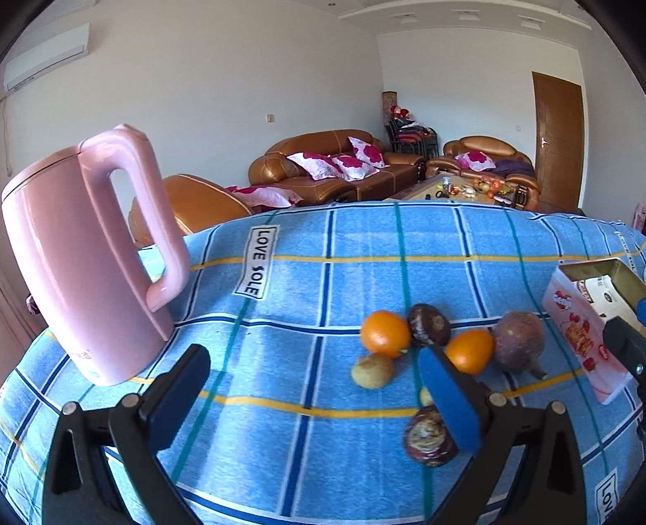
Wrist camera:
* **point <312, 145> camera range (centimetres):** 245.2
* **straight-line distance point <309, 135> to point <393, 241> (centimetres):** 260.8
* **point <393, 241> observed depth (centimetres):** 26.6
